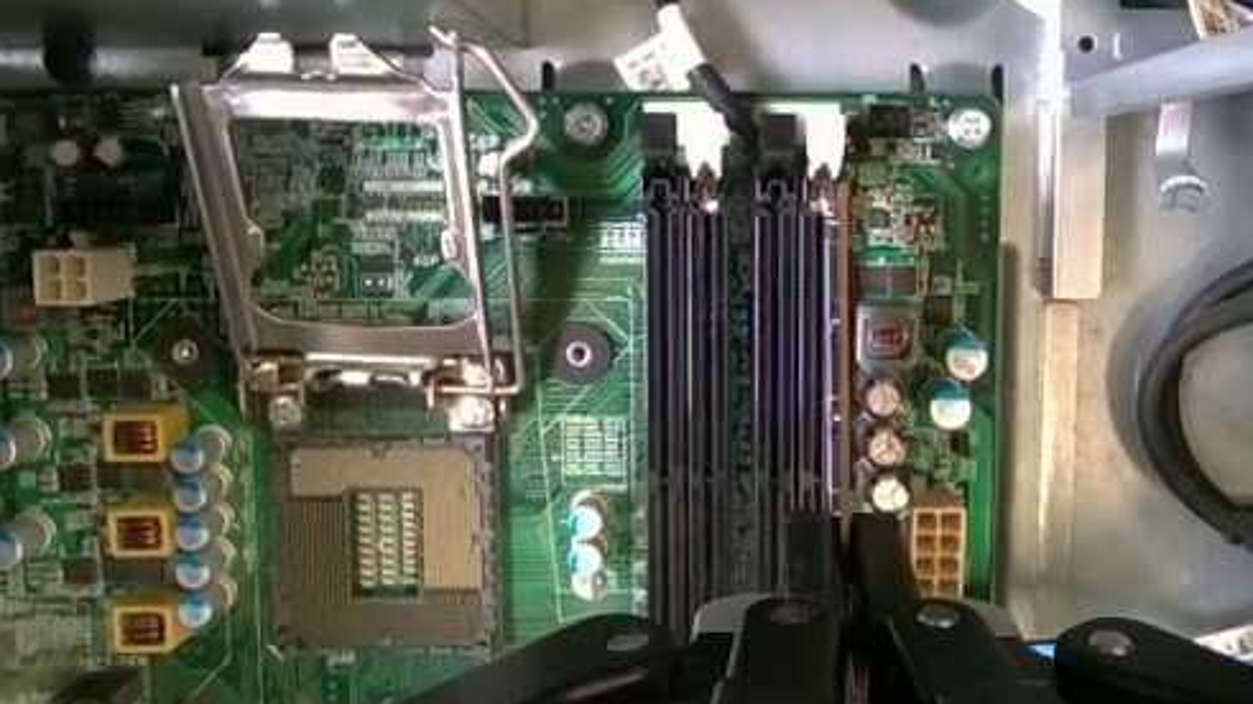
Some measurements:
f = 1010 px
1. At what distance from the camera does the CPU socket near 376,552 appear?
19.4 cm
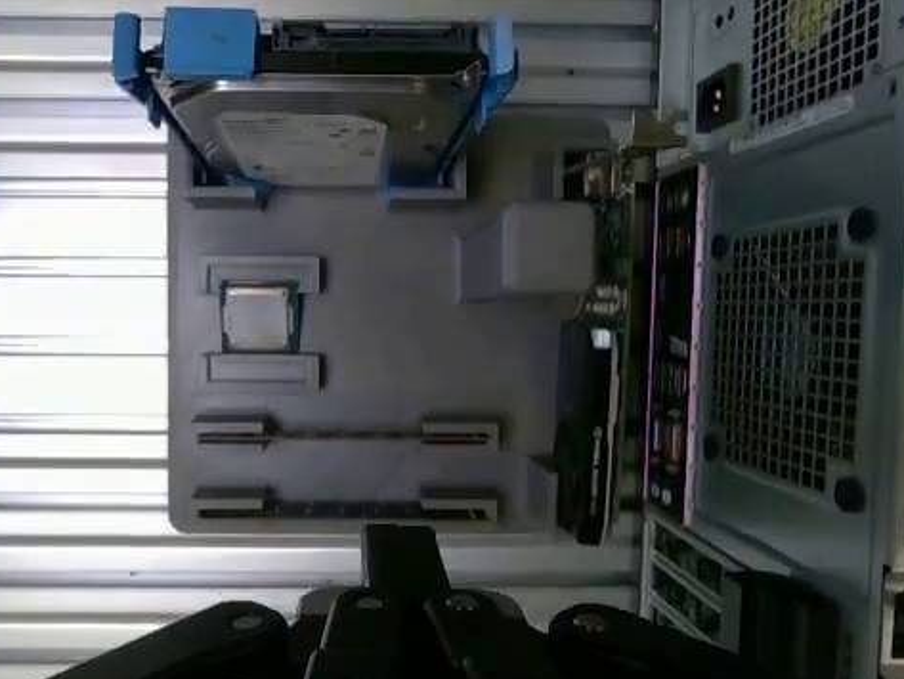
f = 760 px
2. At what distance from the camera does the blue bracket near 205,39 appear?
21.4 cm
